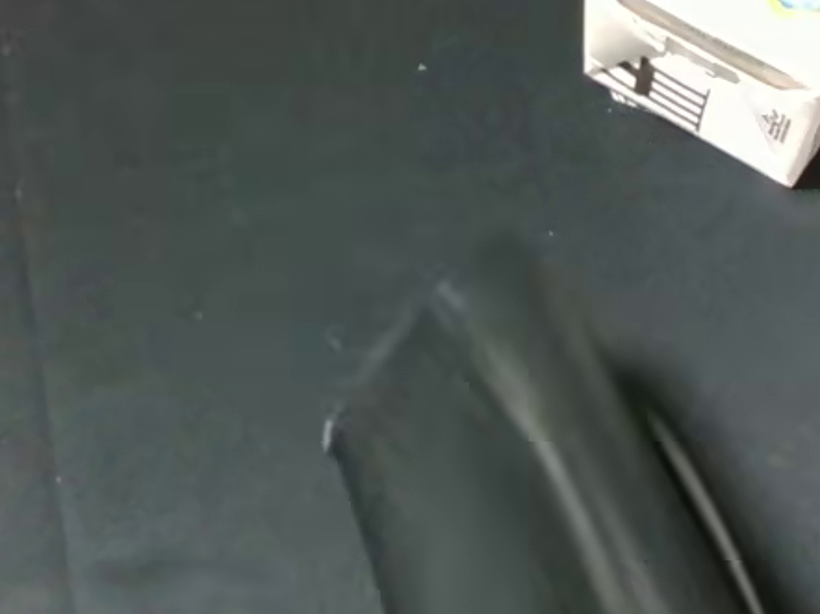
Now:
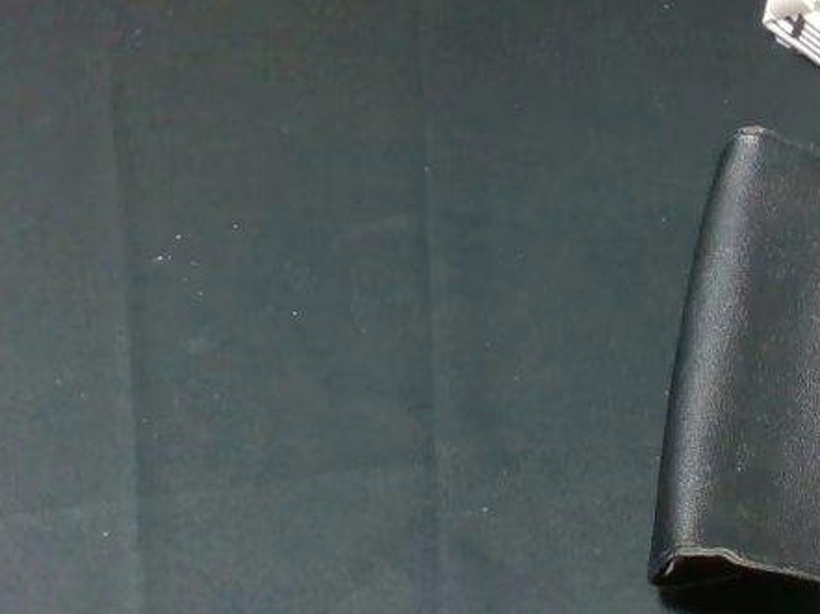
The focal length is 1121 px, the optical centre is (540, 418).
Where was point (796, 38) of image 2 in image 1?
[645, 94]
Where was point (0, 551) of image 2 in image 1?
out of view
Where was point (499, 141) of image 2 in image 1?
[182, 391]
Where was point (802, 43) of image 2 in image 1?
[656, 102]
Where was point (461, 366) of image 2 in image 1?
out of view
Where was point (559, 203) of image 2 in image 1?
[301, 495]
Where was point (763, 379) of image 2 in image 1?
out of view
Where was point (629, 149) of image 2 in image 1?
[406, 359]
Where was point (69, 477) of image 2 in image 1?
out of view
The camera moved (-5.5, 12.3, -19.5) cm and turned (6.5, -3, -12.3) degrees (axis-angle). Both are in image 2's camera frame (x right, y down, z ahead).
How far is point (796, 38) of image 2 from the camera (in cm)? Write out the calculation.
In image 1: (645, 94)
Lens distortion: small
With the camera's turn undone = (645, 94) rotated by (-6.5, 3, 12.3) degrees = (753, 260)
Disparity in y = 260 - 38 = 222 px
Pixels from centre = 260 - 418 = -158 px
Depth = (focal length * move down - pixels from centre * move ahead) / disparity = (1121 * 12.3 - (-158) * (-19.5)) / 222 = (13788.3 - 3081) / 222 = 10707.3 / 222 = 48.2 cm
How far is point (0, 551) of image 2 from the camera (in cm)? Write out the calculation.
In image 1: out of view, so can't triangulate
Estimated depth: about 38.0 cm
